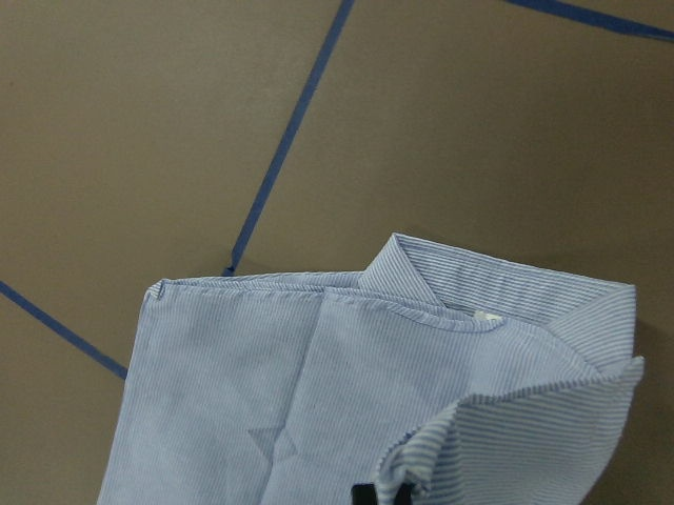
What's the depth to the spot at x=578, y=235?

0.311 meters

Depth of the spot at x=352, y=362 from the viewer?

0.340 meters

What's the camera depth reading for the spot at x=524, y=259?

0.320 meters

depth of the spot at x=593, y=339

0.285 meters

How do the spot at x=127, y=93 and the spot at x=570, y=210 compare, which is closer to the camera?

The spot at x=570, y=210

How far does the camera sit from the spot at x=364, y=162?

0.363 meters

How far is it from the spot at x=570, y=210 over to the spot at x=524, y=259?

0.042 meters

